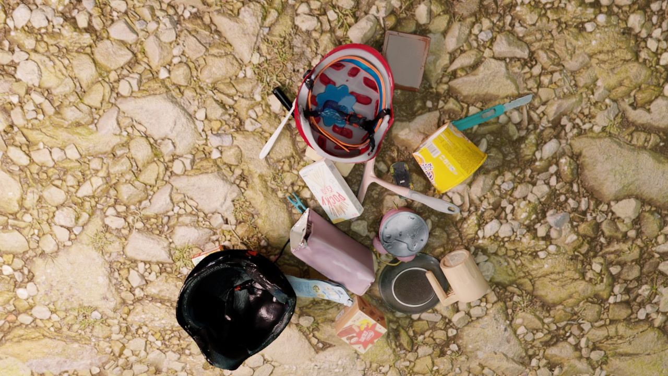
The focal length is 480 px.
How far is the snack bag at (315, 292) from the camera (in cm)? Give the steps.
Opposite edges: (285, 275), (352, 304)
Actual size across the view ≈ 17.4 cm
Size in the image = √((352 − 285)² + (304 − 275)²) = 73 px
Depth = focal length × actual size ÷ size in the image = 480 × 17.4 ÷ 73 = 114.4 cm
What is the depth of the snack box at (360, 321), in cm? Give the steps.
Opposite edges: (376, 308), (344, 341)
Actual size across the view ≈ 11.7 cm
Size in the image = √((376 − 344)² + (341 − 308)²) = 46 px
Depth = focal length × actual size ÷ size in the image = 480 × 11.7 ÷ 46 = 122.1 cm
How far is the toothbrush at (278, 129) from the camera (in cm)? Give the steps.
Opposite edges: (296, 101), (259, 159)
Actual size across the view ≈ 15.4 cm
Size in the image = √((296 − 259)² + (159 − 101)²) = 69 px
Depth = focal length × actual size ÷ size in the image = 480 × 15.4 ÷ 69 = 107.1 cm
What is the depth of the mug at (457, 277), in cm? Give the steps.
Opposite edges: (446, 254), (473, 301)
Actual size across the view ≈ 13.4 cm
Size in the image = √((473 − 446)² + (301 − 254)²) = 54 px
Depth = focal length × actual size ÷ size in the image = 480 × 13.4 ÷ 54 = 119.1 cm
